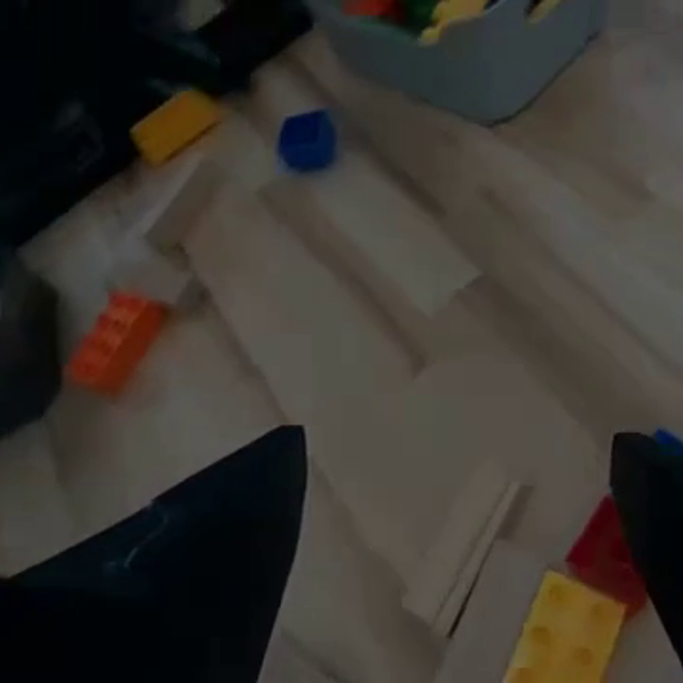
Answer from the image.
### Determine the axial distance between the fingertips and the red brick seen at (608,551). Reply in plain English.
In the pointing direction, the distance still to close between the jaws and the red brick seen at (608,551) is 10.0 cm.

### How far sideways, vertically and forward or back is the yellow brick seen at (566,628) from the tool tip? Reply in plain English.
Your fingertips get to the yellow brick seen at (566,628) if you move the hand 4.9 cm right, 12.6 cm down and 8.4 cm forward.

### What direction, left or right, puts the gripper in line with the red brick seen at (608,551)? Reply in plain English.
For alignment with the red brick seen at (608,551), the direction of travel is right.

